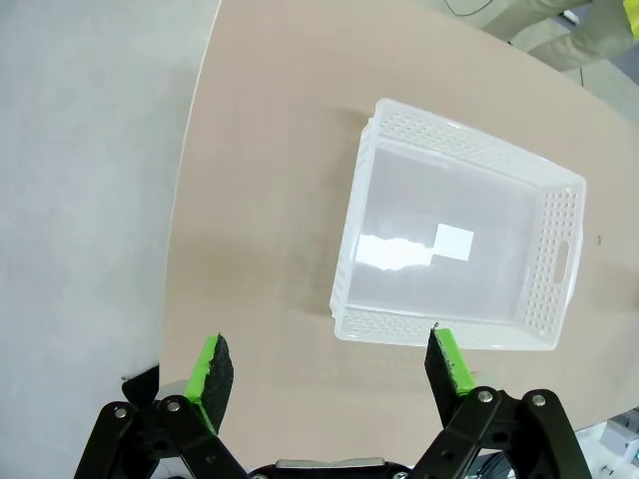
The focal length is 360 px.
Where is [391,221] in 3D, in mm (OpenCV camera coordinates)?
(78, -25, 384)

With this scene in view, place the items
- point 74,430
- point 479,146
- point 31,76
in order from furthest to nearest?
1. point 74,430
2. point 31,76
3. point 479,146

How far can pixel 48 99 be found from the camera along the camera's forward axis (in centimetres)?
94.4

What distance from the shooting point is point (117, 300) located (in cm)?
104.6

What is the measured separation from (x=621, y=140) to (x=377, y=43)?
47.2 centimetres

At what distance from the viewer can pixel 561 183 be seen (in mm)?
381

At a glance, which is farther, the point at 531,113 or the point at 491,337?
the point at 531,113

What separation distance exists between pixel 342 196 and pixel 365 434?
290 mm

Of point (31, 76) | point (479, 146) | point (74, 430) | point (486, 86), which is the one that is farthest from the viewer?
point (74, 430)

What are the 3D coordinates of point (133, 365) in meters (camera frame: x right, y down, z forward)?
(-0.631, 0.412, 1.070)

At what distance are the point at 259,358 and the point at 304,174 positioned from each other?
200 millimetres

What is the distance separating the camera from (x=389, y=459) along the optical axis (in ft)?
1.363

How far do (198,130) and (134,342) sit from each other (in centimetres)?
98.3

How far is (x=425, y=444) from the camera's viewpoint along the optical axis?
42.4cm

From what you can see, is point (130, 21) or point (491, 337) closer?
point (491, 337)

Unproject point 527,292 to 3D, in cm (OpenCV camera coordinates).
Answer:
(27.8, 6.5, 42.5)

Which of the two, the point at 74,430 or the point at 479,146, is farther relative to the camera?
the point at 74,430

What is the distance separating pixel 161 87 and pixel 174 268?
0.922 metres

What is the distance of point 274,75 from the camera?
34.7 centimetres

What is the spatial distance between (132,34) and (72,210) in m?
0.629

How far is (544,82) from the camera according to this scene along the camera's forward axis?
1.343 ft

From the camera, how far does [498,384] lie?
437 mm

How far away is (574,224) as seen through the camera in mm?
363
